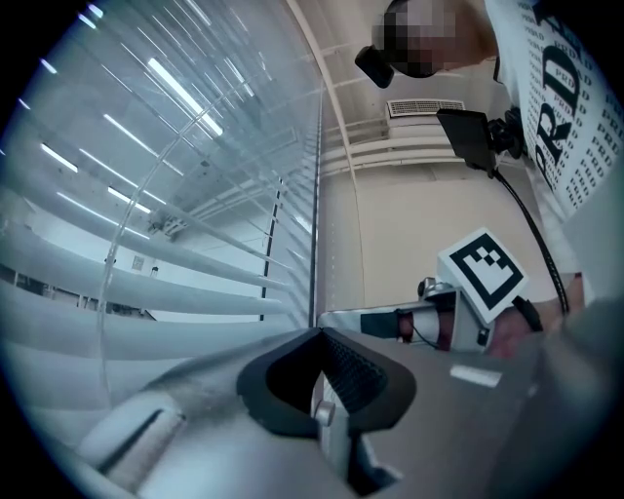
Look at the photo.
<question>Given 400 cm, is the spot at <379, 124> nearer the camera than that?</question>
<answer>yep</answer>
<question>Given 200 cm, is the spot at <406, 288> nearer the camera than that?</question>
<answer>yep</answer>
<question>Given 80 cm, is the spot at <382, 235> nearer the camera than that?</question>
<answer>nope</answer>
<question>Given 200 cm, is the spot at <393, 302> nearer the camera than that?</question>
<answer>yep</answer>
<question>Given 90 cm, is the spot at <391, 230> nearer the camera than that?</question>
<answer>nope</answer>
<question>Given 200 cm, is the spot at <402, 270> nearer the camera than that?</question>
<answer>yep</answer>
